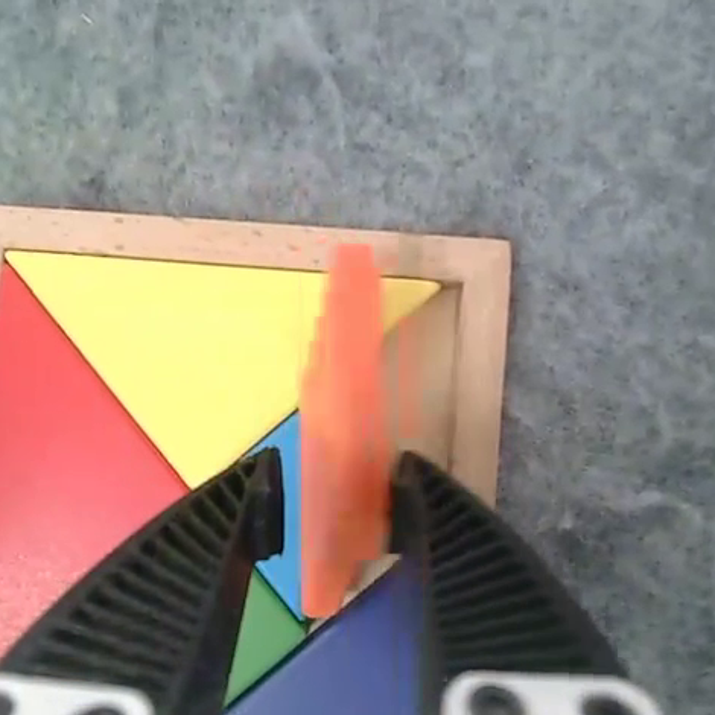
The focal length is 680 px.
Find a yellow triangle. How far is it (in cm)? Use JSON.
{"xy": [198, 346], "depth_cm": 14.8}
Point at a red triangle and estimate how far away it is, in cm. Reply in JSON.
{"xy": [70, 478], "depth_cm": 14.7}
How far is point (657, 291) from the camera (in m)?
0.153
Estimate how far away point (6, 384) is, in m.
0.150
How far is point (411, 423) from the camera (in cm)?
15.1
